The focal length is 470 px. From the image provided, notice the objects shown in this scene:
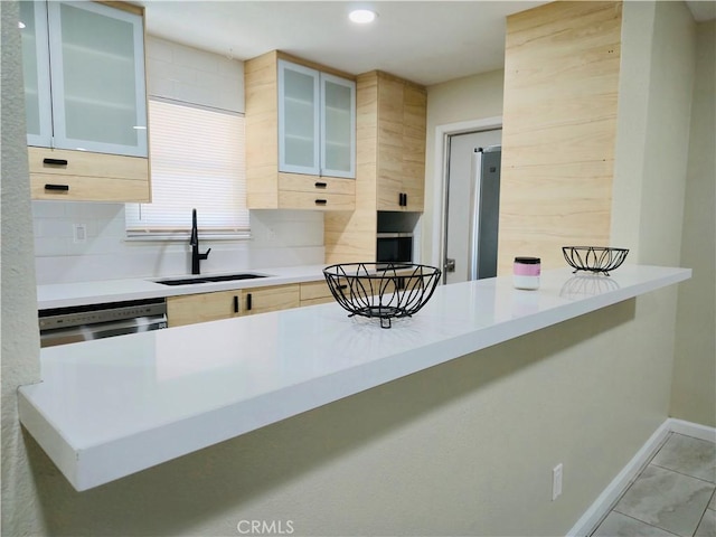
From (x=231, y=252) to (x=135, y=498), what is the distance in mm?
2983

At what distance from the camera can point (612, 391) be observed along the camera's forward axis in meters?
2.18

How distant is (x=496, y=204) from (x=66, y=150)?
2.58 metres

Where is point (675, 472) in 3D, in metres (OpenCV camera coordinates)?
(1.77, 1.14, 2.60)

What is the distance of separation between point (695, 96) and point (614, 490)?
240 cm

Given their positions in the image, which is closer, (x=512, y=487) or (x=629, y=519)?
(x=512, y=487)

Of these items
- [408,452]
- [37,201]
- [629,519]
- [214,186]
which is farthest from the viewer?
[214,186]

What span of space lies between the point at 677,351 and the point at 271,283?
2.71 m

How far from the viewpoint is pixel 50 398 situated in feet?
1.92

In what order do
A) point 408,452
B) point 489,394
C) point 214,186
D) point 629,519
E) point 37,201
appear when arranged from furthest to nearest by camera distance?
point 214,186 > point 37,201 > point 629,519 > point 489,394 > point 408,452

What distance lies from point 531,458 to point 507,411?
300 mm

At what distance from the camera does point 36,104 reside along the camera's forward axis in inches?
92.4

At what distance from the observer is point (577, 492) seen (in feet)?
6.55

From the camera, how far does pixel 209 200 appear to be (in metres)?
3.47

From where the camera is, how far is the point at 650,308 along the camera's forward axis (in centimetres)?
257

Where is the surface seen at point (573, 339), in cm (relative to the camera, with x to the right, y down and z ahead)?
(84, 28, 182)

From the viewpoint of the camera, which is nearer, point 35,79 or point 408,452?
point 408,452

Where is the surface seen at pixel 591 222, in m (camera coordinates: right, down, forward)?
(1.23, -0.24, 2.46)

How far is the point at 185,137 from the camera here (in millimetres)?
3324

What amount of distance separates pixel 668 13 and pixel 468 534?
266cm

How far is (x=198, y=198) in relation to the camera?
3.41 m

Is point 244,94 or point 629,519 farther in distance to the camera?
point 244,94

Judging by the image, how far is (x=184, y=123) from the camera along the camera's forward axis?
10.9 feet
